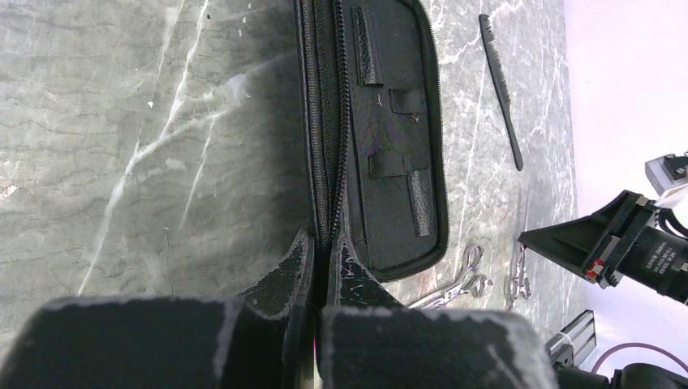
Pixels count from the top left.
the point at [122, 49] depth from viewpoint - 15.4 centimeters
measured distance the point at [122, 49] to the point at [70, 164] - 5.6 centimeters
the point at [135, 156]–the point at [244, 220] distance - 6.0 centimeters
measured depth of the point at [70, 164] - 13.9 centimeters
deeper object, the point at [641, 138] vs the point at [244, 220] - the point at [641, 138]
